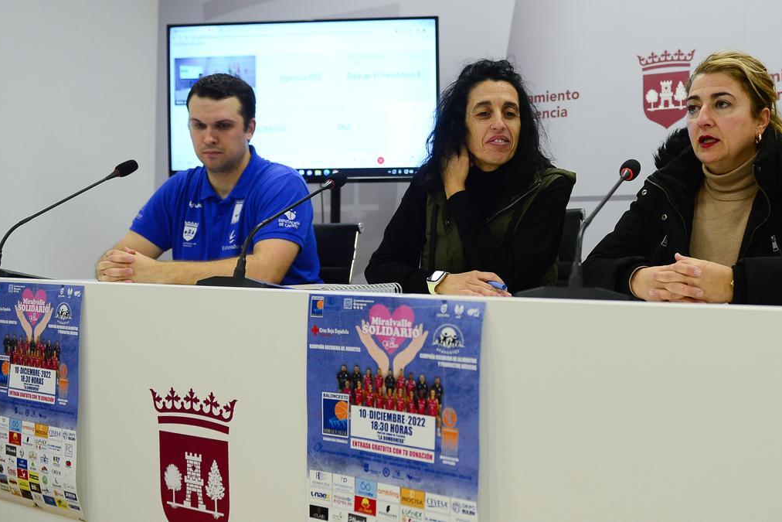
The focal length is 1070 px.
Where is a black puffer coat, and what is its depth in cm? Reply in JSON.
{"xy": [775, 236], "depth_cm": 225.1}
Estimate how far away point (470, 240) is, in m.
2.680
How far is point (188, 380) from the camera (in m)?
1.820
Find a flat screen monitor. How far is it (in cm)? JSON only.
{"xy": [317, 91], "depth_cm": 380.4}
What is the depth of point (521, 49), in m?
3.945
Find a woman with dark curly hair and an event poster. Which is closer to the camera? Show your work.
Woman with dark curly hair: at (478, 197), depth ~ 283.1 cm
Event poster: at (32, 395), depth ~ 197.9 cm
Depths: 197.9 < 283.1
Answer: event poster
